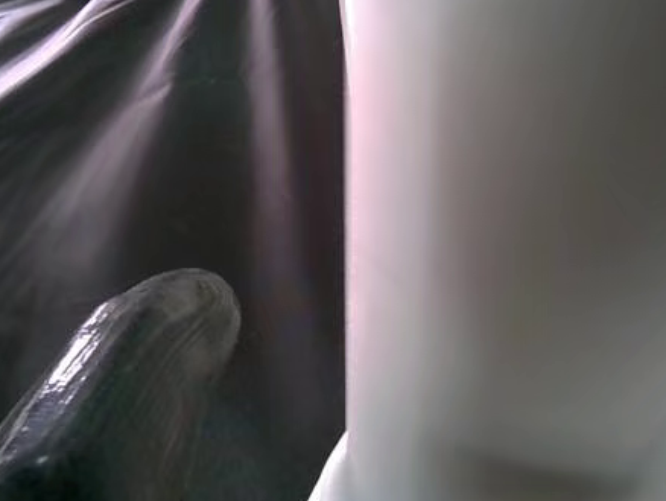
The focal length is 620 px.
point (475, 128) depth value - 6.5 centimeters
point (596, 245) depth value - 6.2 centimeters
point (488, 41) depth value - 5.9 centimeters
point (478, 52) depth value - 6.0 centimeters
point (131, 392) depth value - 6.9 centimeters
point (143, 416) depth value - 6.9 centimeters
